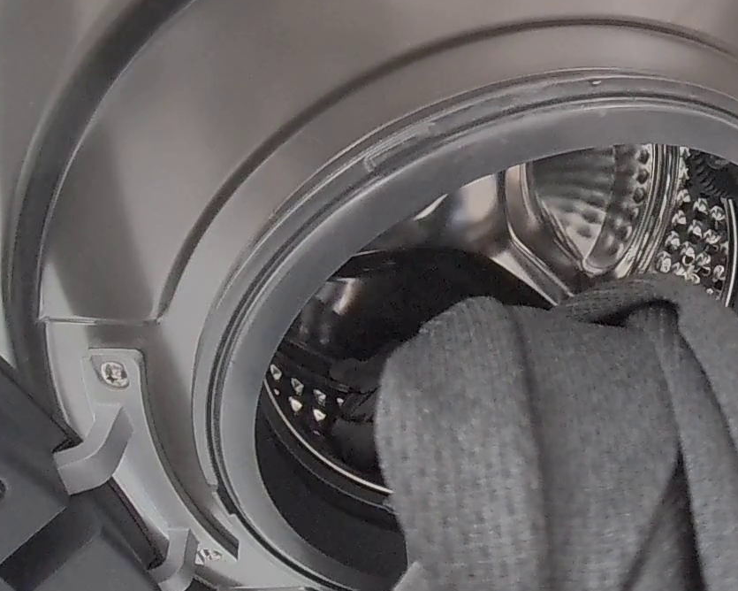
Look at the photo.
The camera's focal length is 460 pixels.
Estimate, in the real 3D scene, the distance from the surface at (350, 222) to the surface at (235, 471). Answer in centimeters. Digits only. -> 11.7
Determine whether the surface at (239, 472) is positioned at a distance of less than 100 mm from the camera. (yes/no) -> No
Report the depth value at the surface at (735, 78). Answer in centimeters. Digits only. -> 11.1
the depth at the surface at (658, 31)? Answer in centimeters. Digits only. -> 10.6
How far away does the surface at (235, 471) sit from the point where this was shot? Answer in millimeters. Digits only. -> 191
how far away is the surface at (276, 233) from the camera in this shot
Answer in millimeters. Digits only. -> 137
